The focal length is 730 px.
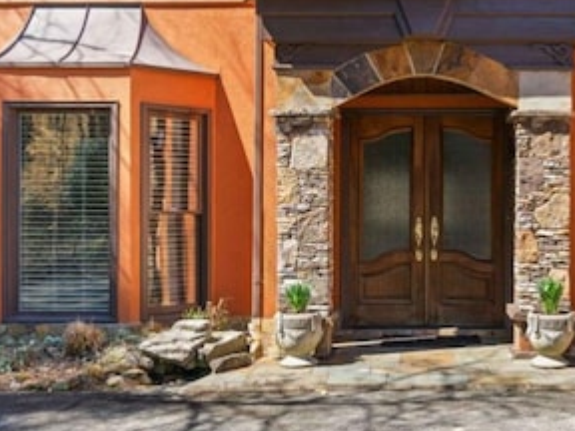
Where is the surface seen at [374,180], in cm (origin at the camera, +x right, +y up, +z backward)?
(112, 45, -929)

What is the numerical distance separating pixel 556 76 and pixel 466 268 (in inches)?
111

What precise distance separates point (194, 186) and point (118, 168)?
894mm

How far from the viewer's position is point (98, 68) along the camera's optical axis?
8492 mm

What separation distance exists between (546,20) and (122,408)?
18.0 feet

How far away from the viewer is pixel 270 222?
8.66 meters

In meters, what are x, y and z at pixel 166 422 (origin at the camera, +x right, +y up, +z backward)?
(-0.92, -1.64, -6.19)

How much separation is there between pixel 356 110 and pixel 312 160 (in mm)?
1587

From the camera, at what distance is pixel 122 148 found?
8.51 meters

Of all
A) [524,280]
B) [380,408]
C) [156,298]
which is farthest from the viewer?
[156,298]

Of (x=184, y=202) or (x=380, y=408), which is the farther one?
(x=184, y=202)

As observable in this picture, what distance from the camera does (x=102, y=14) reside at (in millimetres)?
9174

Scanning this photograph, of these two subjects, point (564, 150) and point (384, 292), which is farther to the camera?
point (384, 292)

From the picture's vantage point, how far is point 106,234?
8682 millimetres

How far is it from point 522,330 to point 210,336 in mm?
3284

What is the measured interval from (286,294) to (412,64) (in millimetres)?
2770

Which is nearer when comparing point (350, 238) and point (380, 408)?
point (380, 408)

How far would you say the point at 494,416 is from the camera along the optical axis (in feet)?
19.2

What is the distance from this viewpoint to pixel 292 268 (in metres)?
7.92

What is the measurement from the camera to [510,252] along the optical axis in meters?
8.77

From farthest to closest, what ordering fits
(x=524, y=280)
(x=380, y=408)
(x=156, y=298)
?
(x=156, y=298)
(x=524, y=280)
(x=380, y=408)

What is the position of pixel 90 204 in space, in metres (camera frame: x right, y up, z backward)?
(-2.13, 0.14, -8.71)

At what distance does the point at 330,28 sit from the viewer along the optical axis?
773 cm
